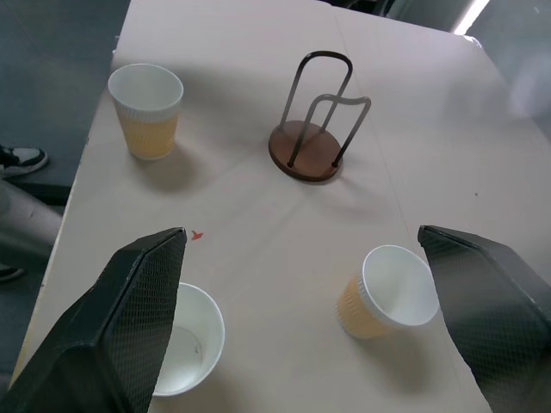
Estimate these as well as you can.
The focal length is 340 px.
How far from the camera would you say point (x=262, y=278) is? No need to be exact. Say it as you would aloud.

Thirty-five centimetres.

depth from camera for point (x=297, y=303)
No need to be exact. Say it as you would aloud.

Thirty-four centimetres.

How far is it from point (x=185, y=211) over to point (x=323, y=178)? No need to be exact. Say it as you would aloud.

Eighteen centimetres.

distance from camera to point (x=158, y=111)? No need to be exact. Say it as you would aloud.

Thirty-three centimetres.

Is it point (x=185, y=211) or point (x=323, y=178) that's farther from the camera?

Point (x=323, y=178).

